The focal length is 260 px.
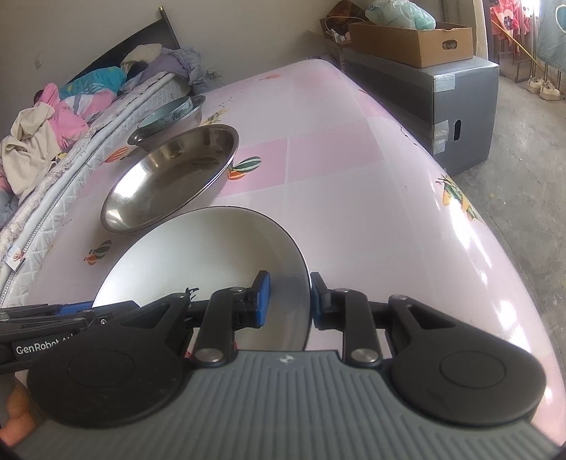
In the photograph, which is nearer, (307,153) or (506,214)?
(307,153)

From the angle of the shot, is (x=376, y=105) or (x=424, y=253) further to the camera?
(x=376, y=105)

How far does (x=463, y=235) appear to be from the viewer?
0.16 metres

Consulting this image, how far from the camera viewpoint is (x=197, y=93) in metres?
1.69

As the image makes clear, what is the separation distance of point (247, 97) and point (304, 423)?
549 millimetres

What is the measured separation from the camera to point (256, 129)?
1.220 ft

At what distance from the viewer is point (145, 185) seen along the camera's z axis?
0.34m

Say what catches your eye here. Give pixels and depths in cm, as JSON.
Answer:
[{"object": "grey cabinet", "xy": [442, 106], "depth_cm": 62.8}, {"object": "cardboard box", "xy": [417, 39], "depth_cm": 54.8}]

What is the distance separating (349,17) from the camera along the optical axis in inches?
50.52

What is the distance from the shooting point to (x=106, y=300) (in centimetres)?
16.2

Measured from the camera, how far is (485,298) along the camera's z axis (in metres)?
0.13

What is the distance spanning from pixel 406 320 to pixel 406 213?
0.14 m

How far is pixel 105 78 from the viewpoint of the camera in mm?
1263

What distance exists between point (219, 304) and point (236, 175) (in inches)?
9.16

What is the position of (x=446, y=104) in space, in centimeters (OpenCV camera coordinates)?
(47.0, -32.7, 62.5)

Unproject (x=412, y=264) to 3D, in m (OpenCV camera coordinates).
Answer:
(0.085, 0.032, 0.162)

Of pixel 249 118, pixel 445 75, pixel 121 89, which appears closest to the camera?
pixel 249 118

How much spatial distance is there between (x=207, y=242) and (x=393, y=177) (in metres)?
0.17
